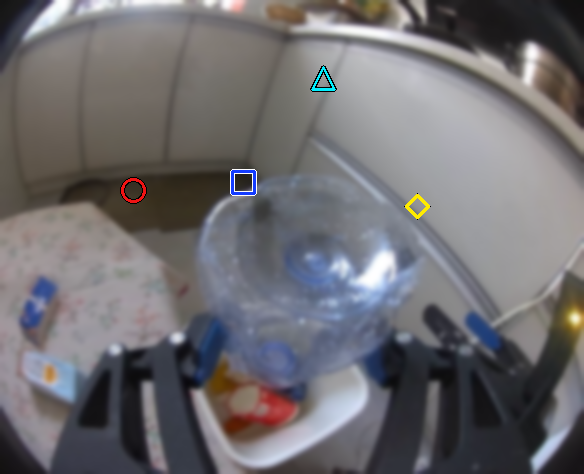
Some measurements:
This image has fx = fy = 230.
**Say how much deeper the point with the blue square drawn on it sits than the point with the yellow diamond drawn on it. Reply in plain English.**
Depth difference is 640 millimeters.

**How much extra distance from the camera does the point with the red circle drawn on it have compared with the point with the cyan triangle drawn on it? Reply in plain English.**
Looks like 206 millimeters.

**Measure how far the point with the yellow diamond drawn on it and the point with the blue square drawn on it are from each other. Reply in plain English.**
About 829 millimeters, straight-line.

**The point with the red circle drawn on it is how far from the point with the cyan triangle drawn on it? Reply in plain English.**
About 834 millimeters, straight-line.

